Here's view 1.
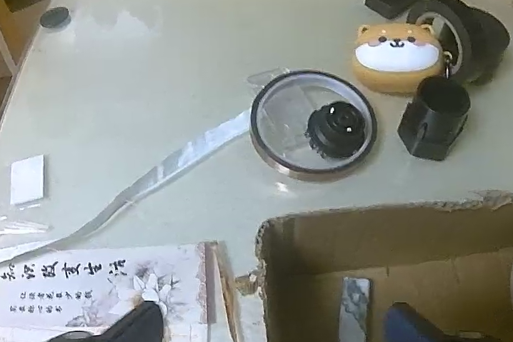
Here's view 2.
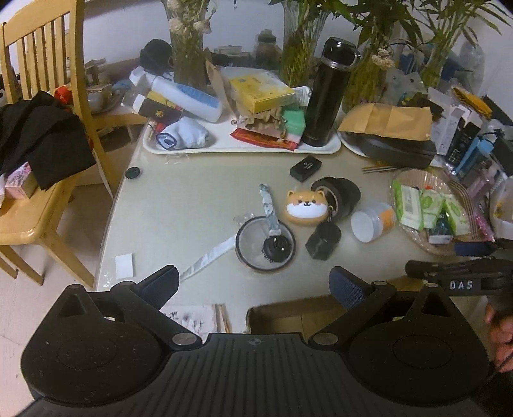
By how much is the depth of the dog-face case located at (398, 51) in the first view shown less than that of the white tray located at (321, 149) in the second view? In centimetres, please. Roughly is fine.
17 centimeters
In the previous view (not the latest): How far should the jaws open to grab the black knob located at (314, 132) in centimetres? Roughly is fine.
4 centimeters
